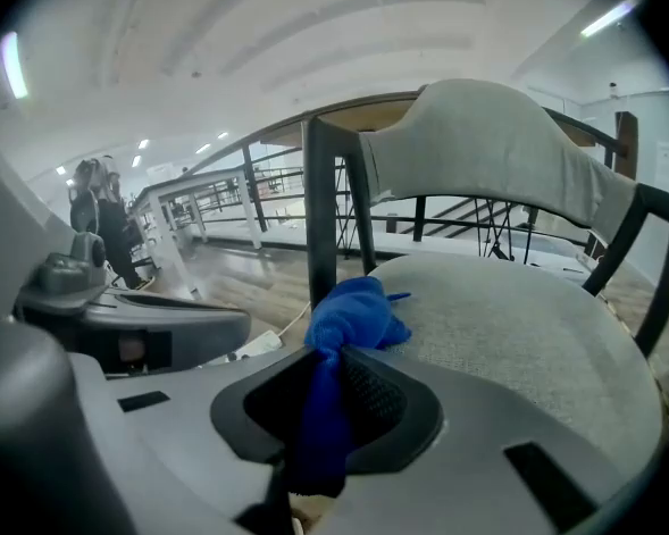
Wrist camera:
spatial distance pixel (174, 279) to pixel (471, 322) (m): 1.875
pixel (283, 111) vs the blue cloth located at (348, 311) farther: pixel (283, 111)
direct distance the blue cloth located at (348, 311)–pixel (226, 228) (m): 2.357
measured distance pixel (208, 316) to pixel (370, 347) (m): 0.107
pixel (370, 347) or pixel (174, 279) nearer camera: pixel (370, 347)
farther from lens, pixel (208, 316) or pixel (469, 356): pixel (469, 356)
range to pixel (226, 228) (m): 1.943
